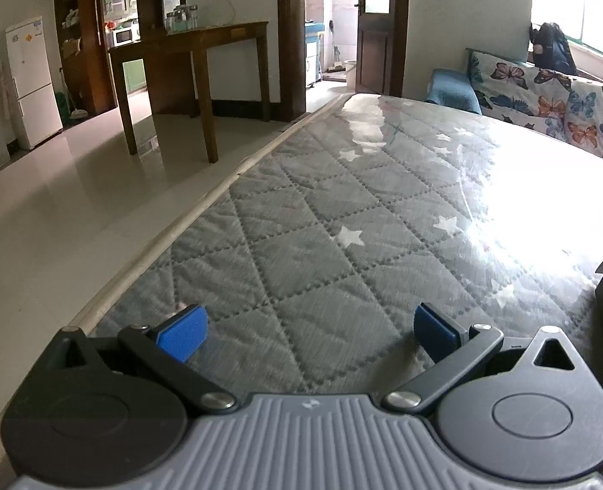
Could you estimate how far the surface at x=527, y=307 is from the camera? 15.4 cm
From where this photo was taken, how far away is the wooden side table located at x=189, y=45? 129.9 cm
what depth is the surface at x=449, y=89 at 105.6 cm
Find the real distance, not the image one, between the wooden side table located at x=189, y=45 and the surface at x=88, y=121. 237.5 cm
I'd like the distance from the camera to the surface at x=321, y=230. 21.5 cm
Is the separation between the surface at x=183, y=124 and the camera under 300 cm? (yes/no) yes
